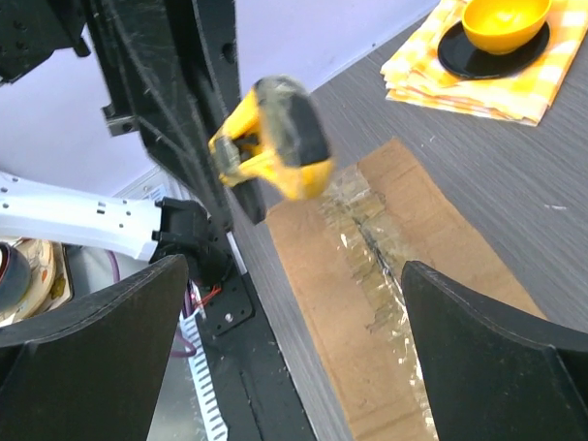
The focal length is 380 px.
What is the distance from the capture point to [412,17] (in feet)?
2.493

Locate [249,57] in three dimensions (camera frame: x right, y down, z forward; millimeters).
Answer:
(-81, -297, 694)

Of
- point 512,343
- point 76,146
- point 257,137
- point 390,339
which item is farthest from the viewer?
point 76,146

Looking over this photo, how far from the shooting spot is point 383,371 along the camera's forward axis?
26.1 cm

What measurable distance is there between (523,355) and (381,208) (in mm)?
260

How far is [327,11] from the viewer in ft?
2.254

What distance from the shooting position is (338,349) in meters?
0.280

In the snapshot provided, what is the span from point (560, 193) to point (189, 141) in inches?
17.70

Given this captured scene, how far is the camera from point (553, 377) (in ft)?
0.196

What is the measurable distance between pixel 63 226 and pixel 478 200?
1.597 ft

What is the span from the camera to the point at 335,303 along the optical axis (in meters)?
0.298

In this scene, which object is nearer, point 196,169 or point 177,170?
point 196,169

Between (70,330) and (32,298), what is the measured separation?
74.2 cm

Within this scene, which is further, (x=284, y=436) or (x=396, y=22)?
(x=396, y=22)

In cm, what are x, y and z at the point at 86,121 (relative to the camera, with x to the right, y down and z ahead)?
(-36.1, -17.2, 66.1)

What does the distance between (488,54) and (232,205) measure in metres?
0.457

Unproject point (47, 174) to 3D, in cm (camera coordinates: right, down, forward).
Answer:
(-45.6, -8.4, 70.3)

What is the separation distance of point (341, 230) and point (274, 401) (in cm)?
25.4

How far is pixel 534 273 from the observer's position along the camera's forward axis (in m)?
0.409

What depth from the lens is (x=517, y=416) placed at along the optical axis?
70mm

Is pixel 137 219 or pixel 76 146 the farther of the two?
pixel 76 146

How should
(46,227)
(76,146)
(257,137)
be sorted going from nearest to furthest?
(257,137) < (46,227) < (76,146)

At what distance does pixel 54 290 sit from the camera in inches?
26.92
